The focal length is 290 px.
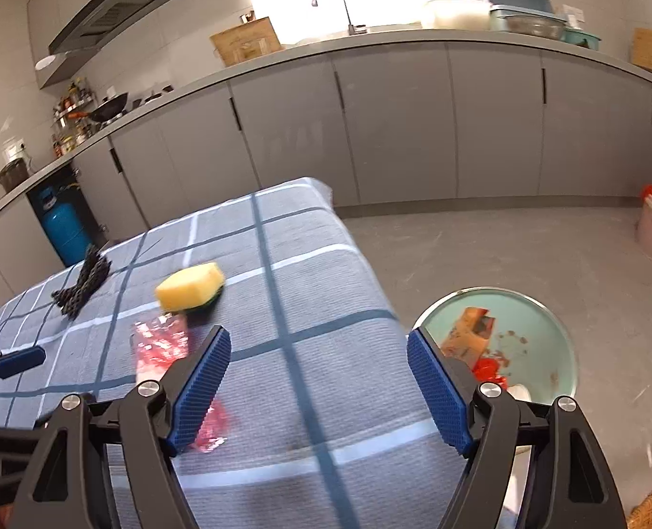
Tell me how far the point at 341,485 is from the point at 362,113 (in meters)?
1.10

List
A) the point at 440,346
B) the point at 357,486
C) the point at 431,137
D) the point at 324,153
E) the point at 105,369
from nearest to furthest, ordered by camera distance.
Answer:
the point at 357,486 < the point at 105,369 < the point at 440,346 < the point at 431,137 < the point at 324,153

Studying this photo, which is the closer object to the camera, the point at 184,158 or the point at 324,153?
the point at 324,153

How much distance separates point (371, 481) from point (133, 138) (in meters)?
1.61

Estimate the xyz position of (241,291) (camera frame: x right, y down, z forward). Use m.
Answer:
(-0.085, 0.028, 0.289)

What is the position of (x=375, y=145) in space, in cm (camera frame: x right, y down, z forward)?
(19.2, -45.4, 105.8)

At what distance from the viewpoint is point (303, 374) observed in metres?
0.20

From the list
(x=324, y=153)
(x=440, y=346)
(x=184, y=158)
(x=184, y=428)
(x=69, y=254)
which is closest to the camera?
(x=184, y=428)

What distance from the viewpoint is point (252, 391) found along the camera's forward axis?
196mm

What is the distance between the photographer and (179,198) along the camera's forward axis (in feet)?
4.43

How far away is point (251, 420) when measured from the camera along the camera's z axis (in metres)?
0.17

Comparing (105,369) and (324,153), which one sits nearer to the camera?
(105,369)

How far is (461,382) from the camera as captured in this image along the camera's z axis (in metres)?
0.08

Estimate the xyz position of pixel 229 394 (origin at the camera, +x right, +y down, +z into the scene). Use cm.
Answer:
(-7.1, 9.8, 19.6)

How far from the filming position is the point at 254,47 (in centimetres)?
118.1

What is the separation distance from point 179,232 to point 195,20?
66.28 inches

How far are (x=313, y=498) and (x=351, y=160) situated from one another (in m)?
1.13

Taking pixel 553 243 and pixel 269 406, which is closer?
pixel 269 406

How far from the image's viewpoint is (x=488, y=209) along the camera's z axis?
1.15 metres

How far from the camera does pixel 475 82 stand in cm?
81.3

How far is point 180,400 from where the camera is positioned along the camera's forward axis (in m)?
0.07

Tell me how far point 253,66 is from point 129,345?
105.8 cm

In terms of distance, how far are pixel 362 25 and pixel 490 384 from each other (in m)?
1.66
